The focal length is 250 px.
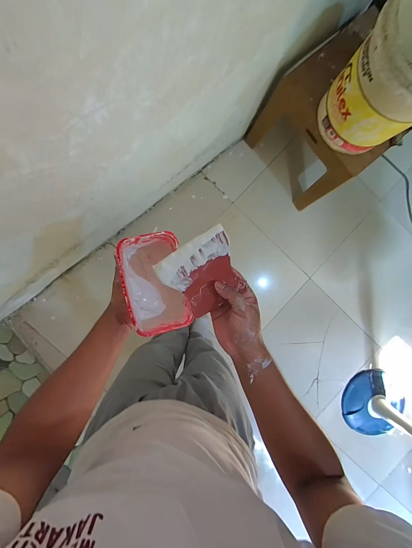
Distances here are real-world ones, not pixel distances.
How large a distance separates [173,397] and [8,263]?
67.6 centimetres

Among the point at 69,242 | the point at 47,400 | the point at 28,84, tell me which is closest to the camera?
the point at 47,400

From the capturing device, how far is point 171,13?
42.8 cm

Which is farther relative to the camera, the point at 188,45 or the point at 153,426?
the point at 188,45

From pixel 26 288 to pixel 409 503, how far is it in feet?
8.458

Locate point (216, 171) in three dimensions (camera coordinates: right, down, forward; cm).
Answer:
(5.5, -56.3, 137.3)

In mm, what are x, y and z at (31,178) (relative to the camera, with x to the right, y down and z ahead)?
(-380, -208, 547)

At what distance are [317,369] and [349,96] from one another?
1356 mm

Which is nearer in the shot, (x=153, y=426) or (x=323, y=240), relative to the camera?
(x=153, y=426)

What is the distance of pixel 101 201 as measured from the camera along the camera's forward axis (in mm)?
880

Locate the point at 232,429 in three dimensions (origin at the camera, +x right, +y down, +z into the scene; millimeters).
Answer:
(56, 334, 537)

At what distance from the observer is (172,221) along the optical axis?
1.371 m

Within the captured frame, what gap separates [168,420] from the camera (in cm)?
43.9

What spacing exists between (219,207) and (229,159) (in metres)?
0.266

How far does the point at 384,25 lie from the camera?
578 millimetres

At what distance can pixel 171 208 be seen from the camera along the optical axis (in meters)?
1.352

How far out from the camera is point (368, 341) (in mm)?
1489

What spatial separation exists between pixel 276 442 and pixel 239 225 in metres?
1.141

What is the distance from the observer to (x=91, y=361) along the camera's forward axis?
0.386 m

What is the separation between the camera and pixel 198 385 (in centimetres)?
66.7

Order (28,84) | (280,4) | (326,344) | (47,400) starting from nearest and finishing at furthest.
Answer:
(47,400) → (28,84) → (280,4) → (326,344)

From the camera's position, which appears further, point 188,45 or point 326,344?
point 326,344

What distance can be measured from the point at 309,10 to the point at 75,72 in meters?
0.713
